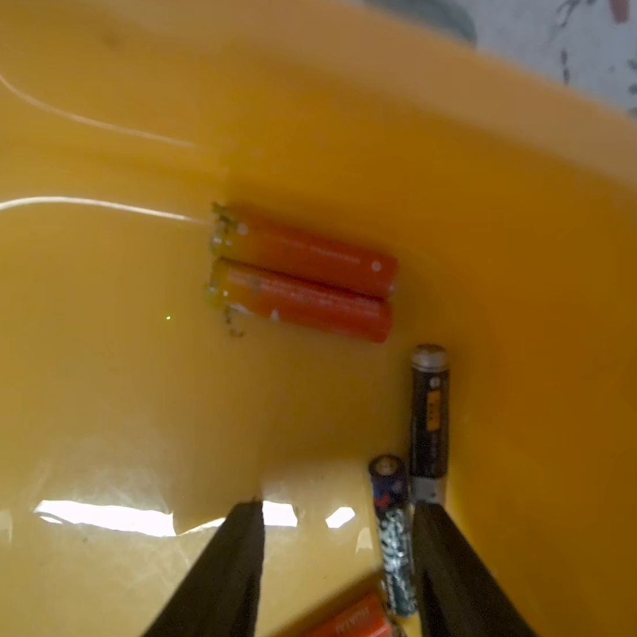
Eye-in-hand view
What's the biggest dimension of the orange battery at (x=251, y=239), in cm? About 4.2 cm.
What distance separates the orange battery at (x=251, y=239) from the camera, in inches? Depth: 3.4 in.
